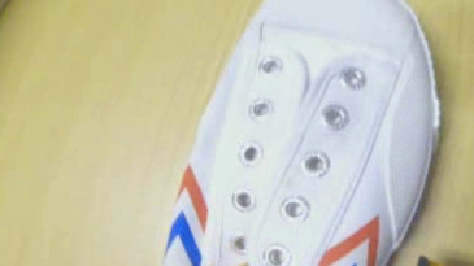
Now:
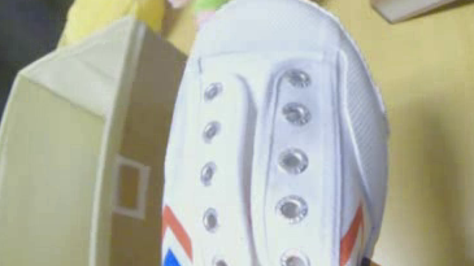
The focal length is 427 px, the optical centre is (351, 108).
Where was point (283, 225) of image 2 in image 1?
moved
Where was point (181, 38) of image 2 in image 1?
out of view
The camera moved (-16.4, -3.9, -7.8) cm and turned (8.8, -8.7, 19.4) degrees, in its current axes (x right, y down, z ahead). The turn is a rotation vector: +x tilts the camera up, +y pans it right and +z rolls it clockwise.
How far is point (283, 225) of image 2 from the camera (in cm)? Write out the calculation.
Same point in image 1: it moved, so can't triangulate
Depth: about 12.0 cm
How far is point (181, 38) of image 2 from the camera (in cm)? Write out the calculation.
Same point in image 1: out of view, so can't triangulate
Depth: about 51.1 cm
